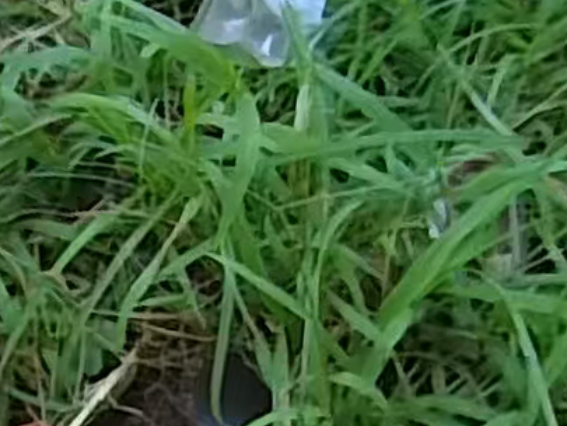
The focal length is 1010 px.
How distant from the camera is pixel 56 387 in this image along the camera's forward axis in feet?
1.740

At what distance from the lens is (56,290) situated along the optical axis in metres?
0.519

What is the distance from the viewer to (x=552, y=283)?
22.12 inches

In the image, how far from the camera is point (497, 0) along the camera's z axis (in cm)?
63.0

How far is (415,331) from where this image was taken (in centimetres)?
61.6

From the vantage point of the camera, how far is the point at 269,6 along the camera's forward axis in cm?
60.8

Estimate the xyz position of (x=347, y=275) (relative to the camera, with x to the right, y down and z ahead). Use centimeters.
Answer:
(3.2, 3.1, 51.8)

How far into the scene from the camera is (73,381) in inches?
21.07

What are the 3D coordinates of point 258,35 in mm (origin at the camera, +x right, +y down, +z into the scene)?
(-16, -107, 615)

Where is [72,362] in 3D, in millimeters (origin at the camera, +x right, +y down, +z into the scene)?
(-113, 80, 533)

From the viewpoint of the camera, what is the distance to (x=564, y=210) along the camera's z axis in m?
0.577

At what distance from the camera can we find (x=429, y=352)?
0.602 metres
